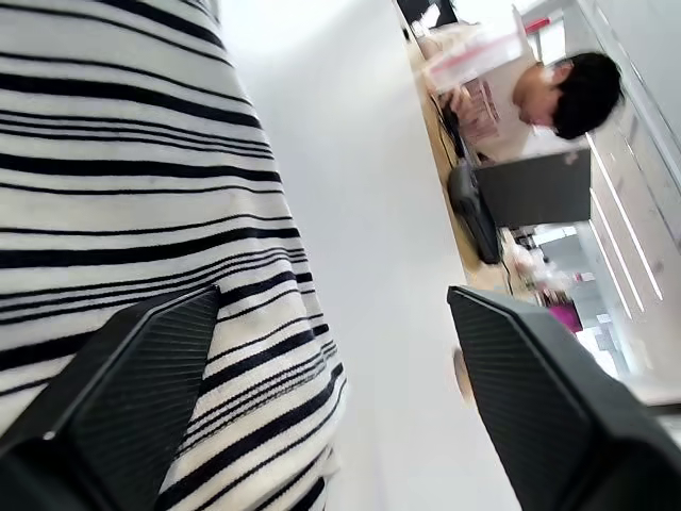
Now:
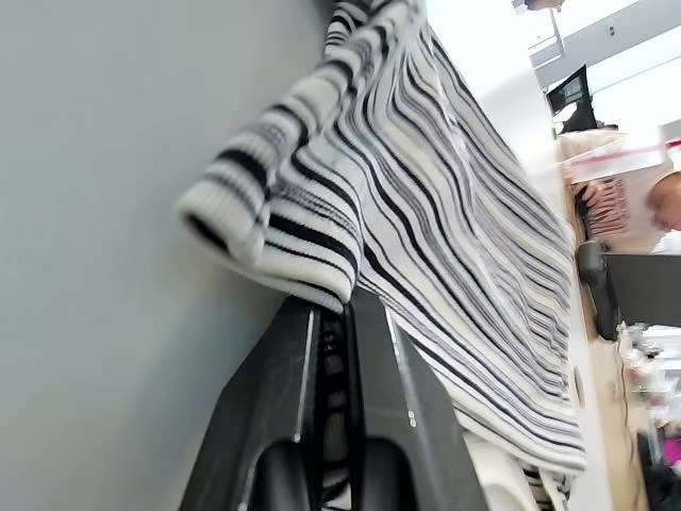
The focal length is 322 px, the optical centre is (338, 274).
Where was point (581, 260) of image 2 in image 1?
[454, 189]
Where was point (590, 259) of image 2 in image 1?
[462, 185]
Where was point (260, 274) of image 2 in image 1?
out of view
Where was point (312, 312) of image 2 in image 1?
moved
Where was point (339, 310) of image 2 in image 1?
out of view
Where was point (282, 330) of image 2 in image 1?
out of view
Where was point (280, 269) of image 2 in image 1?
out of view
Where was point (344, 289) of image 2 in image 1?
out of view
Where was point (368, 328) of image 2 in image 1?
moved
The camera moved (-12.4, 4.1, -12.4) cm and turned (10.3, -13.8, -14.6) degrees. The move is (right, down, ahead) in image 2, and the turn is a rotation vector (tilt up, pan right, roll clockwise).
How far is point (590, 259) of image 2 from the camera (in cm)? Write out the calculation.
Match in image 1: (462, 185)
Lens distortion: small
Without the rotation = (462, 185) rotated by (-10.3, 13.8, 14.6) degrees = (571, 285)
Disparity in y = 285 - 259 = 26 px
Pixels from centre = 285 - 274 = 11 px
Depth = (focal length * move down - pixels from centre * move ahead) / disparity = (322 * 4.1 - 11 * (-12.4)) / 26 = (1320.2 - (-136.4)) / 26 = 1456.6 / 26 = 56.0 cm
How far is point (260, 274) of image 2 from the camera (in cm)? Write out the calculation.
Match in image 1: out of view, so can't triangulate
Estimated depth: about 7.1 cm
